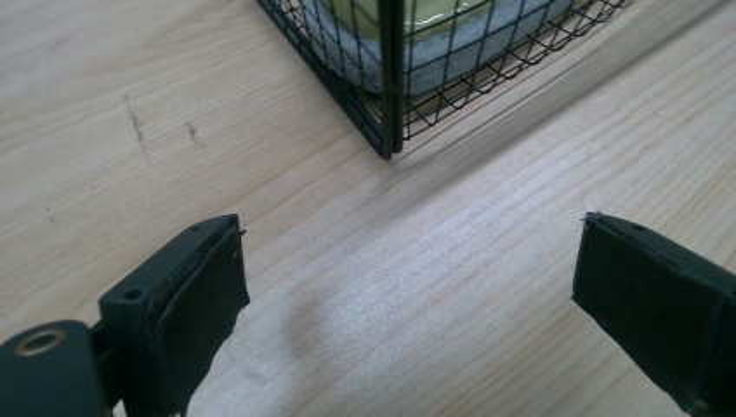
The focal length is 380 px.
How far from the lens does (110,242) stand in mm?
144

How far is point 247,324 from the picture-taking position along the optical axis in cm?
12.9

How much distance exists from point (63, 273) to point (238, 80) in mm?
105

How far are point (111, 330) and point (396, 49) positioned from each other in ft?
0.267

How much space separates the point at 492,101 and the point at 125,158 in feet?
0.514

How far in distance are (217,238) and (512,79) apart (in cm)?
13.7

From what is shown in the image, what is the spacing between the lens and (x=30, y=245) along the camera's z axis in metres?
0.146

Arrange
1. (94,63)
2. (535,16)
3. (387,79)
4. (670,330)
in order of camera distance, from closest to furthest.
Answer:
1. (670,330)
2. (387,79)
3. (535,16)
4. (94,63)

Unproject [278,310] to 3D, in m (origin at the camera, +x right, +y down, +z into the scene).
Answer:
(-0.031, 0.035, 0.130)

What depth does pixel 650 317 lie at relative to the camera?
7.2cm

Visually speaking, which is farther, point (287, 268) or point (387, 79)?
point (287, 268)

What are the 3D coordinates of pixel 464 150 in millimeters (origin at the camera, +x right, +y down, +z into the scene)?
(38, -23, 149)

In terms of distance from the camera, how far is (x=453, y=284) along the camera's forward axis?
0.422 ft

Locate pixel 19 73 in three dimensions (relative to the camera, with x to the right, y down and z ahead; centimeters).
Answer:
(-17.4, -6.7, 18.7)

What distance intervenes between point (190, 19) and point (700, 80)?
0.234 meters

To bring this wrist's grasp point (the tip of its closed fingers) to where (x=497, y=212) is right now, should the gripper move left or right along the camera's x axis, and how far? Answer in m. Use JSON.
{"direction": "right", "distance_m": 0.037}

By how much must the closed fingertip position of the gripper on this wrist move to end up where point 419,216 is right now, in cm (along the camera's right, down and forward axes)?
(0.9, -0.5, 2.6)

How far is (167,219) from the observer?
0.480 ft

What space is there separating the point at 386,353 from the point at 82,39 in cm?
21.6

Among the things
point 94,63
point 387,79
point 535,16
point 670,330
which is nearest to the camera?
point 670,330

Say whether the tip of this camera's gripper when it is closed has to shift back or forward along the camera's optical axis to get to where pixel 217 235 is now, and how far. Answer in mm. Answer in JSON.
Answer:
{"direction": "back", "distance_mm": 32}

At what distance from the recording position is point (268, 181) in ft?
0.491

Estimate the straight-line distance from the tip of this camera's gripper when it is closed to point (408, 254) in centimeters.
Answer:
2.3

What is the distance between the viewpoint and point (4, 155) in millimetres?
165

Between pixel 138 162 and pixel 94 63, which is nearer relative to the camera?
pixel 138 162

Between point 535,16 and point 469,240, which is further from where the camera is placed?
point 535,16

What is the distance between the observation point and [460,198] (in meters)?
0.141
